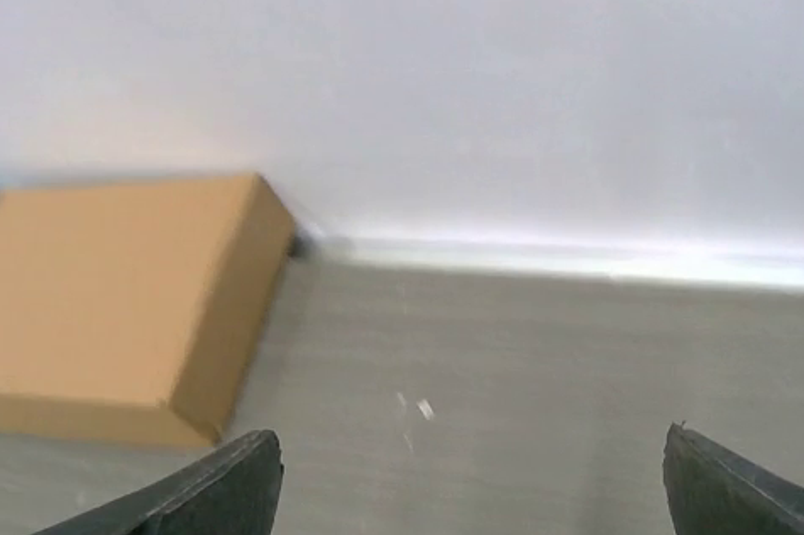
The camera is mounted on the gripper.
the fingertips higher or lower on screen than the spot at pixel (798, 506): Higher.
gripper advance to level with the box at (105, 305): 240 millimetres.
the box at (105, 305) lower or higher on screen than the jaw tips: Higher.
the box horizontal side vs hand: Left.
